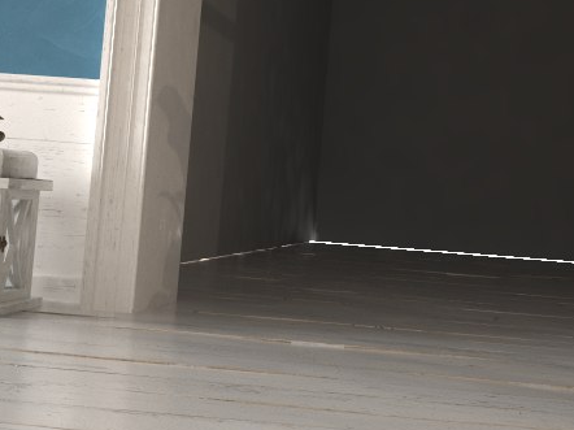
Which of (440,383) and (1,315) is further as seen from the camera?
(1,315)

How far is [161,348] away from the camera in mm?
2397

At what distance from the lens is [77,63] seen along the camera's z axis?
307cm

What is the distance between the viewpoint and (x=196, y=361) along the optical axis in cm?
224

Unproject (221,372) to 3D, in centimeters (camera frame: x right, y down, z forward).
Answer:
(-12, 29, 215)

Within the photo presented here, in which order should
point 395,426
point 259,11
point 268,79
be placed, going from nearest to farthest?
point 395,426, point 259,11, point 268,79

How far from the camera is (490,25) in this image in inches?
346

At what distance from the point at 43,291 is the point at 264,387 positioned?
4.03 feet

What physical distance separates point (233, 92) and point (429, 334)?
10.2 feet

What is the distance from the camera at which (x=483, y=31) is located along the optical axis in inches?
347

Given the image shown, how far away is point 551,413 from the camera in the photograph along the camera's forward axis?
1904 mm

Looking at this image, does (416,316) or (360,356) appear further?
(416,316)

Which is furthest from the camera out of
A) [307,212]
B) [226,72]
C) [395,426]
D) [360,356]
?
[307,212]

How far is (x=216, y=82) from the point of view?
217 inches

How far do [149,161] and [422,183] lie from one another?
19.7 feet

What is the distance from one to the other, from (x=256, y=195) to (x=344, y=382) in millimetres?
4594

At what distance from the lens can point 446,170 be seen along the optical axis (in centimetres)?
885

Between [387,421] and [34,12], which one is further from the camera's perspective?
[34,12]

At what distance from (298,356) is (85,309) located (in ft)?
2.64

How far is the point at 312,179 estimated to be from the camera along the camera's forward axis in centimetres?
870

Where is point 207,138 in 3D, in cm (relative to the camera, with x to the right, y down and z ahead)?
(-37, -36, 542)

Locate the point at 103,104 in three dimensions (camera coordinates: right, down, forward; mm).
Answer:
(-471, -286, 3001)

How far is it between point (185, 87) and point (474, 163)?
227 inches
